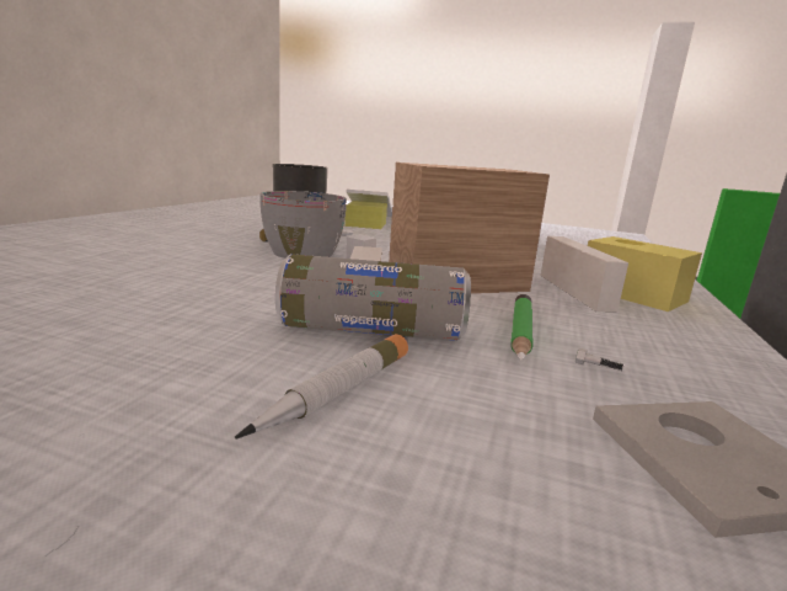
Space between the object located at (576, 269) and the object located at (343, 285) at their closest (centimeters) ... 15
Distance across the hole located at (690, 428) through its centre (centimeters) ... 3
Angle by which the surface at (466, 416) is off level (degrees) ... 0
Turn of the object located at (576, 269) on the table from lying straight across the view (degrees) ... 83
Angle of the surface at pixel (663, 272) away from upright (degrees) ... 0
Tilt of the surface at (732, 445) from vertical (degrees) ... 90
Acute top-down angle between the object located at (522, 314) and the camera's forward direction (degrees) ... 14
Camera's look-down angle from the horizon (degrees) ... 18
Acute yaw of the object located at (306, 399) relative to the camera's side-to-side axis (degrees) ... 57
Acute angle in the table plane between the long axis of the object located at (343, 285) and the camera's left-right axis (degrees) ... 3
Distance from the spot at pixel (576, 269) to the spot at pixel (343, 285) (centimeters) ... 27
